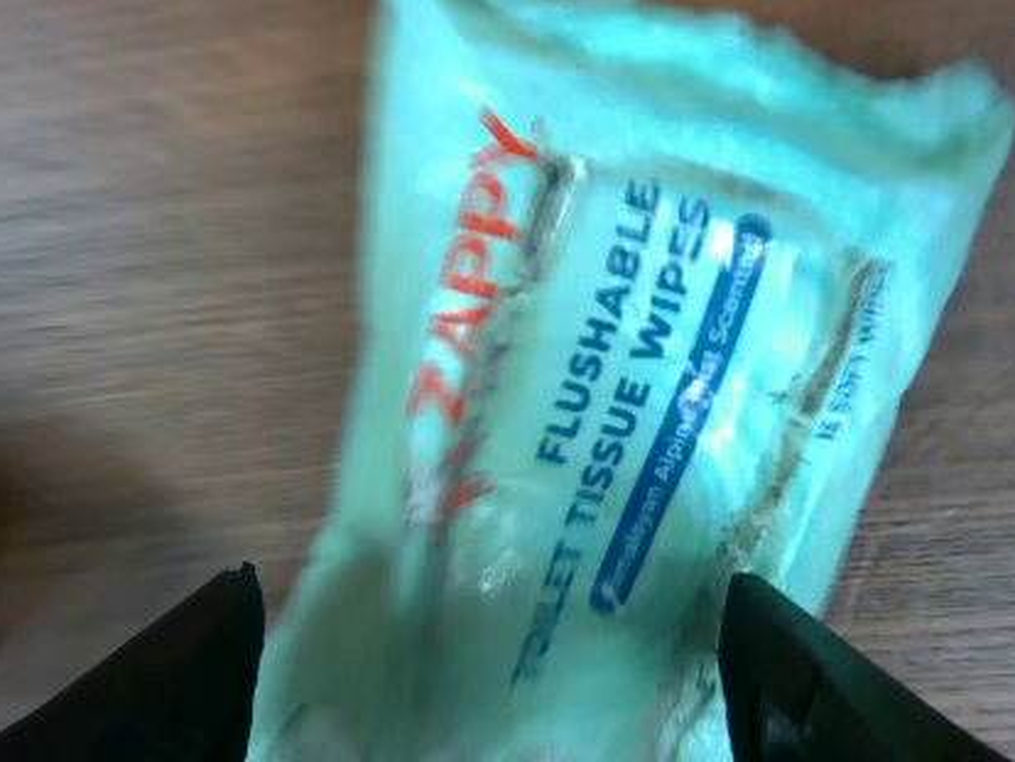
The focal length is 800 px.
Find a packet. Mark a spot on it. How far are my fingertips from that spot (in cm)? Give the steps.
Where the fingertips would meet: at (488, 611), depth ≈ 9.5 cm
Packet: at (675, 209), depth ≈ 8.5 cm
Ahead = object depth - fingertip depth = 8.5 - 9.5 = -1.0 cm
Right of the fingertips ≈ 2.0 cm
Down from the fingertips ≈ -4.7 cm
Straight-line distance = √(ahead² + right² + down²) = √((-1.0)² + 2.0² + (-4.7)²) = 5.2 cm
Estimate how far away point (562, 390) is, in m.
0.087
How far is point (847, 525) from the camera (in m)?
0.094
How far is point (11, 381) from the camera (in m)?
0.122
